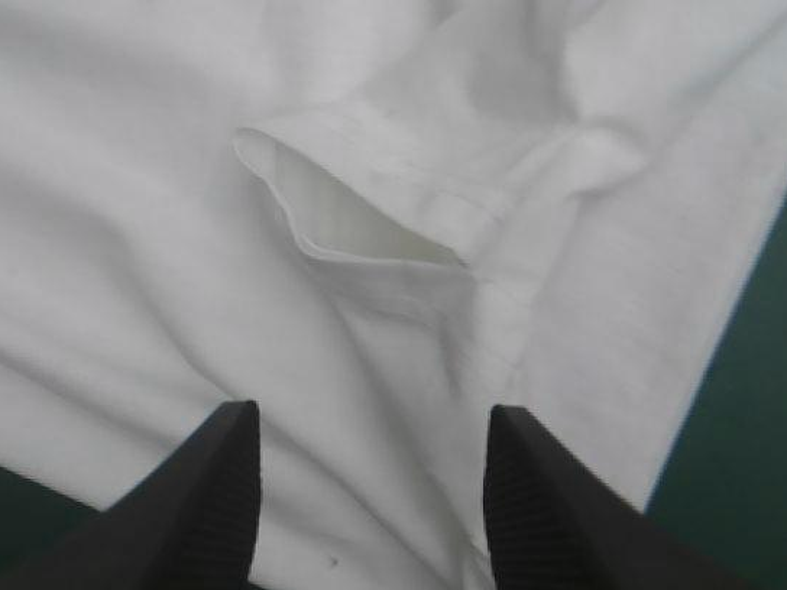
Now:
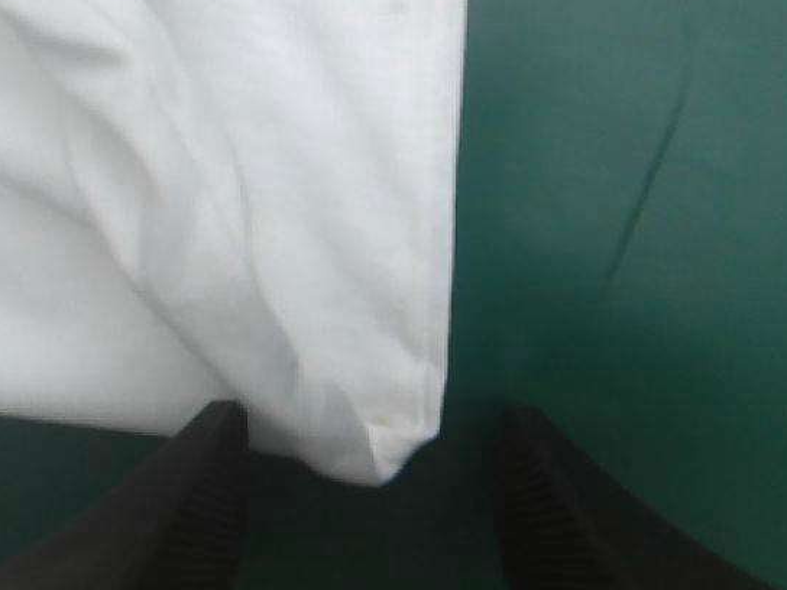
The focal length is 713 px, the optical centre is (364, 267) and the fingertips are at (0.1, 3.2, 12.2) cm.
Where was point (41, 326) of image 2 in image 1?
[376, 586]
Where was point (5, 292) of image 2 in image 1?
[364, 566]
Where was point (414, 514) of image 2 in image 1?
out of view
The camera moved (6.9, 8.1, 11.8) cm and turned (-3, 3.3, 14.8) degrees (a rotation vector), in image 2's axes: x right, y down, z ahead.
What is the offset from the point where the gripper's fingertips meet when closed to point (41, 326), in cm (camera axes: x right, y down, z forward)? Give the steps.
In image 1: (376, 586)
Lens distortion: small
Without the rotation = (376, 586) rotated by (3, -3.3, -14.8) degrees = (410, 534)
Disparity in x = 410 - 41 = 369 px
Pixels from centre = 410 - 364 = 46 px
Depth = (focal length * move right - pixels from centre * move ahead) / disparity = (713 * 6.9 - 46 * 11.8) / 369 = (4919.7 - 542.8) / 369 = 4376.9 / 369 = 11.9 cm
Right of the camera = (x - centre x) * depth / focal length = (41 - 364) * 11.9 / 713 = -5.4 cm
Down from the camera = (y - centre y) * depth / focal length = (326 - 267) * 11.9 / 713 = 1.0 cm
From the fingertips = (right, down, depth) - fingertips = (-5.4, 1.0, 11.9) - (0.1, 3.2, 12.2) = (-5.5, -2.2, -0.3) cm
Would closing now pinch that exact spot? no
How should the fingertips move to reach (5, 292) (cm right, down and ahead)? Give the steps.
In image 1: (364, 566)
Lens distortion: small
Without the rotation = (364, 566) rotated by (3, -3.3, -14.8) degrees = (394, 519)
Disparity in x = 394 - 5 = 389 px
Pixels from centre = 394 - 364 = 30 px
Depth = (focal length * move right - pixels from centre * move ahead) / disparity = (713 * 6.9 - 30 * 11.8) / 389 = (4919.7 - 354) / 389 = 4565.7 / 389 = 11.7 cm
Right of the camera = (x - centre x) * depth / focal length = (5 - 364) * 11.7 / 713 = -5.9 cm
Down from the camera = (y - centre y) * depth / focal length = (292 - 267) * 11.7 / 713 = 0.4 cm
From the fingertips = (right, down, depth) - fingertips = (-5.9, 0.4, 11.7) - (0.1, 3.2, 12.2) = (-6.0, -2.8, -0.5) cm
Would closing now pinch that exact spot? no
